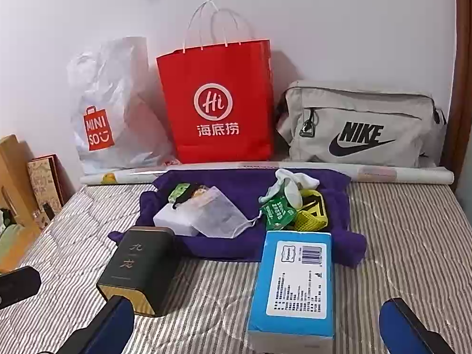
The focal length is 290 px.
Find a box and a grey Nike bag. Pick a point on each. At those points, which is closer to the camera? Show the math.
Box: at (292, 319), depth: about 28.7 cm
Grey Nike bag: at (334, 123), depth: about 56.2 cm
Comparison: 28.7 < 56.2
Answer: box
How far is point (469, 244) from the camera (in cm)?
41.5
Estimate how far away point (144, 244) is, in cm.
39.1
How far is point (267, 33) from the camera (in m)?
0.586
